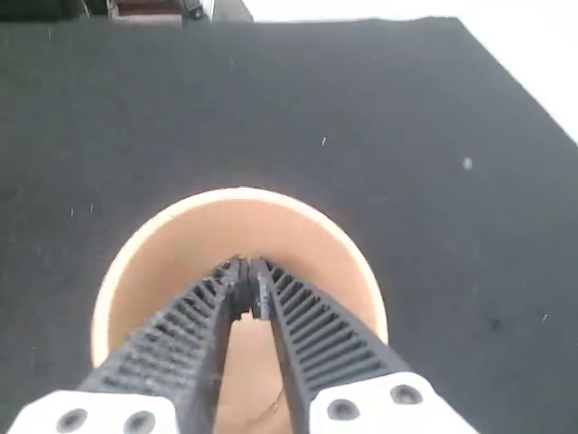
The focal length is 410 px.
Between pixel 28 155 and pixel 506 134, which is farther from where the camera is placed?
pixel 506 134

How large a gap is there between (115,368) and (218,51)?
12.05 inches

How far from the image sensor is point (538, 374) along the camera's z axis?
0.772 feet

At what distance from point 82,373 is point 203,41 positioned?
0.267 metres

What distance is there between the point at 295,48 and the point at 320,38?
0.032 metres

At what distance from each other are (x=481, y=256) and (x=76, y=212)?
0.255 m

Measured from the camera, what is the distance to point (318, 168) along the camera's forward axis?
290mm

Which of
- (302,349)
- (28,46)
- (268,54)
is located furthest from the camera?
(268,54)

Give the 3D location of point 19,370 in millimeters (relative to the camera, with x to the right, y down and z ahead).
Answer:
(-120, 72, 185)

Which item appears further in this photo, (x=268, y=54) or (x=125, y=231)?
(x=268, y=54)

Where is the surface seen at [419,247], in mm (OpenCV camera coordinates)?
(89, 23, 269)

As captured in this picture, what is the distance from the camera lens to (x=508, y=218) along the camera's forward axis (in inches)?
11.82

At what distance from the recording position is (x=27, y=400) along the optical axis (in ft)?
0.590

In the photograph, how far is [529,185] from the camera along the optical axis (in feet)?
1.066

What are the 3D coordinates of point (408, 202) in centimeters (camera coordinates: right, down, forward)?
(8.8, -0.7, 29.0)

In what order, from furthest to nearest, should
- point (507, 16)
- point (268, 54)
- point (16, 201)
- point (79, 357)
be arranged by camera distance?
point (507, 16), point (268, 54), point (16, 201), point (79, 357)

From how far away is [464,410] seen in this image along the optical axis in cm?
21.6

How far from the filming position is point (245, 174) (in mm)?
274

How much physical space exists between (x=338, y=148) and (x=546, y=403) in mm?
202

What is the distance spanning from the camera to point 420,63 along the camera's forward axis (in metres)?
0.391

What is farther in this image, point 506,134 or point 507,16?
point 507,16

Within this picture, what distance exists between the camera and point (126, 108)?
0.938 feet

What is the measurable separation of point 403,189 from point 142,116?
0.626ft
